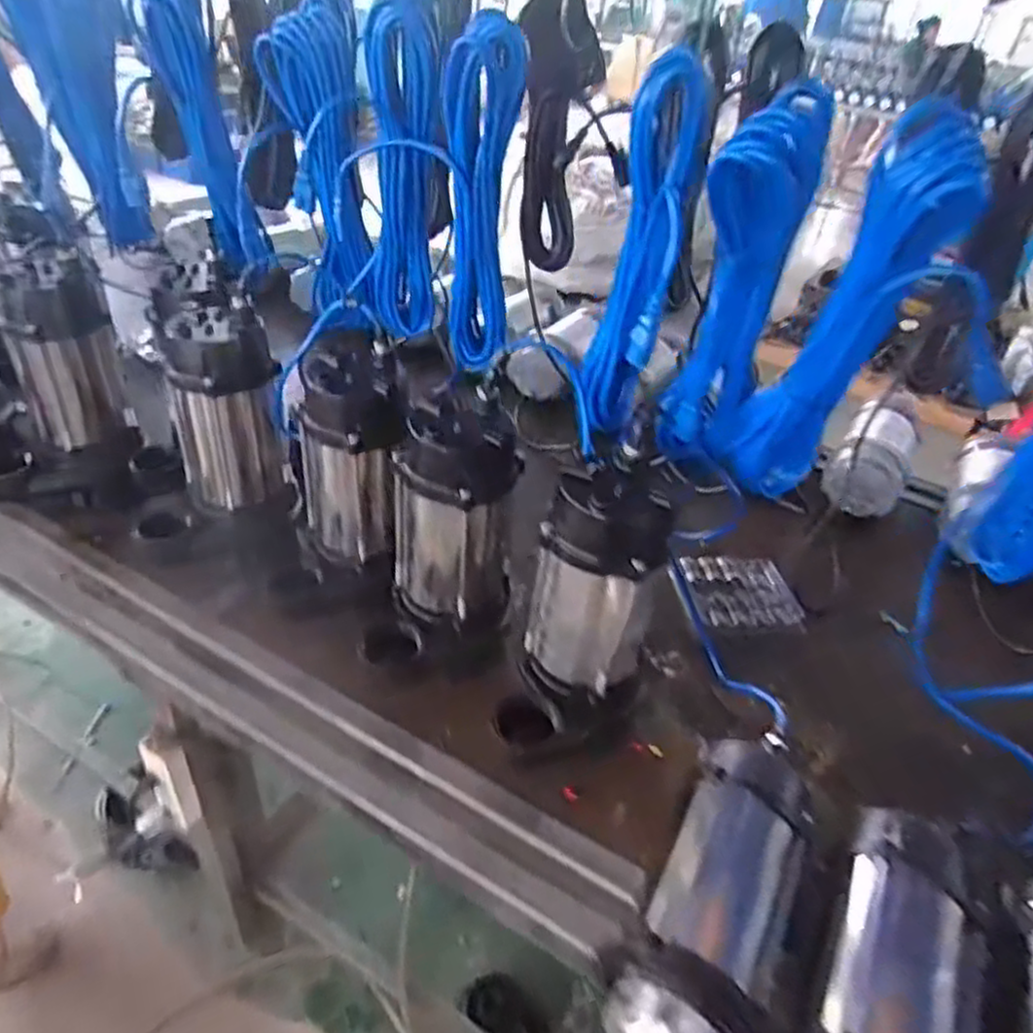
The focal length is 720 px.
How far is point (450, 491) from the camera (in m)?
0.749
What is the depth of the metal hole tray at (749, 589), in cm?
107.3
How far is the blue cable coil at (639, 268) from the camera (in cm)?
66.9
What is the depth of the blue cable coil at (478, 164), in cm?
76.2
